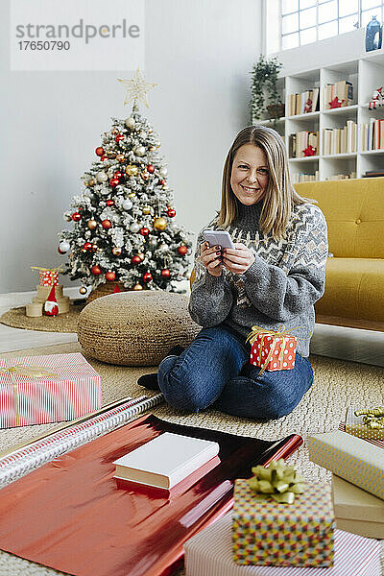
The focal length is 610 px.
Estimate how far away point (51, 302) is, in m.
4.043
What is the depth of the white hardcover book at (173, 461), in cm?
128.4
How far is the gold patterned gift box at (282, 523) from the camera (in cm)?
89.7
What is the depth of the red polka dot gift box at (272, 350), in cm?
178.7
